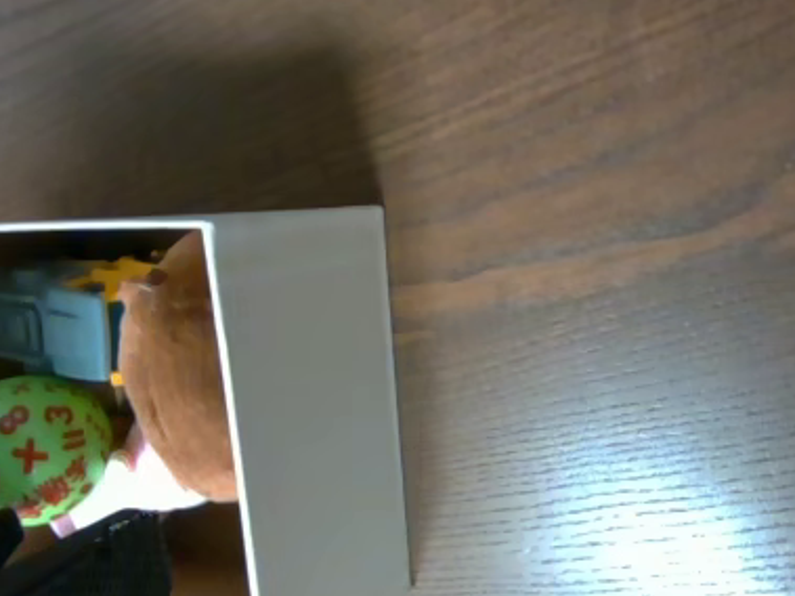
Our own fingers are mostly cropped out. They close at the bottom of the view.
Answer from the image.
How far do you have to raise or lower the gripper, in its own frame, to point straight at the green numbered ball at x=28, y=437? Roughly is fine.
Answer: down 0.09 metres
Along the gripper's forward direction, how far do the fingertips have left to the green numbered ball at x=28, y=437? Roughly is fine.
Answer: roughly 0.17 metres
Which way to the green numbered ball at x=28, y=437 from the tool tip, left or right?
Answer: left
